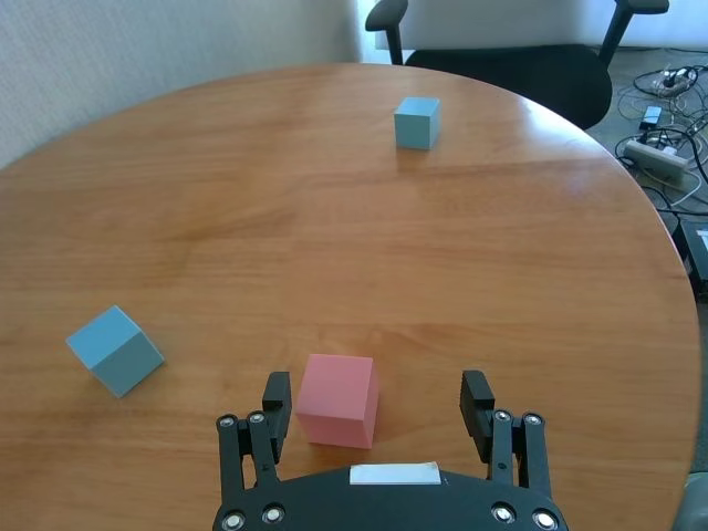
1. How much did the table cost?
Can't tell from the photo.
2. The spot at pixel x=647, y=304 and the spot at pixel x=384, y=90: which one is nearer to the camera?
The spot at pixel x=647, y=304, it seems.
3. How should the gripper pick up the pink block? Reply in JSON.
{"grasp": "close the fingers on two opposite sides", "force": "gentle but firm", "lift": "straight up"}
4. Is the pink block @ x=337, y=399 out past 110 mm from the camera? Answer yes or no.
yes
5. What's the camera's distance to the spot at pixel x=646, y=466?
Looks like 178 mm.
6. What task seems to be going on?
Picking up blocks, it seems.
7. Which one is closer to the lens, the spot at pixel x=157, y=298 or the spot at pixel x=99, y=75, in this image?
The nearer one is the spot at pixel x=157, y=298.
